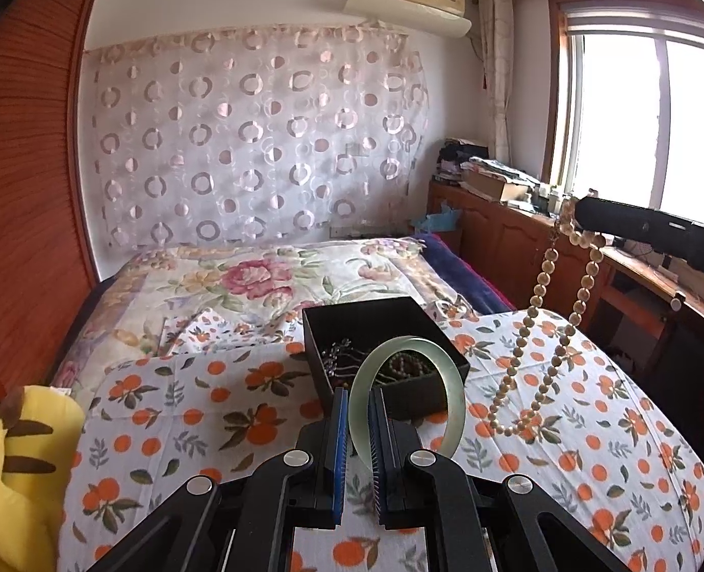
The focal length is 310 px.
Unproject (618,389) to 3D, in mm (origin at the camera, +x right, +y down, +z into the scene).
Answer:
(358, 127, 290)

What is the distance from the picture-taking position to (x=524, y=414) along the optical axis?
0.269 metres

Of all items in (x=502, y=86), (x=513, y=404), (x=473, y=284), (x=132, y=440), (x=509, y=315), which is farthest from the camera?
(x=502, y=86)

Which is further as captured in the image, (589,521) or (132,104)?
(132,104)

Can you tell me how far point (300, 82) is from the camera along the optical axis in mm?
1678

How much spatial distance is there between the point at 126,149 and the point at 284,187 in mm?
1133

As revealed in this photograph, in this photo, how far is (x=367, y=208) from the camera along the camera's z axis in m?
2.187

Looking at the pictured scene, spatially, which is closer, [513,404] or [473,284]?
[513,404]

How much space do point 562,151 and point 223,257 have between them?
2.092 meters

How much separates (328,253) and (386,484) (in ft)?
4.206

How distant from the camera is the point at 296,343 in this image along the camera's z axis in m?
0.362

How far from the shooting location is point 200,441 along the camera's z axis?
0.750 ft

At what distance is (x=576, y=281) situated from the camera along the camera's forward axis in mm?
1177

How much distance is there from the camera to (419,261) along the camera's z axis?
1.336 m

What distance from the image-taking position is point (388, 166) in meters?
2.093

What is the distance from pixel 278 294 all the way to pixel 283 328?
0.276 m

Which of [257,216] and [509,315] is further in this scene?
[257,216]

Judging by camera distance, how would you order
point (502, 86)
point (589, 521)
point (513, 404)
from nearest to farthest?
point (589, 521), point (513, 404), point (502, 86)

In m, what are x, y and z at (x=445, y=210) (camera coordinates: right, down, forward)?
(0.638, -0.534, 2.068)

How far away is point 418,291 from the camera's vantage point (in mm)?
1076

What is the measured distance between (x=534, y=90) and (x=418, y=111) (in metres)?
0.859

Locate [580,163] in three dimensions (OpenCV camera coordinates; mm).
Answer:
(1467, -850, 1530)

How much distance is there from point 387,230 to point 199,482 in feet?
7.494
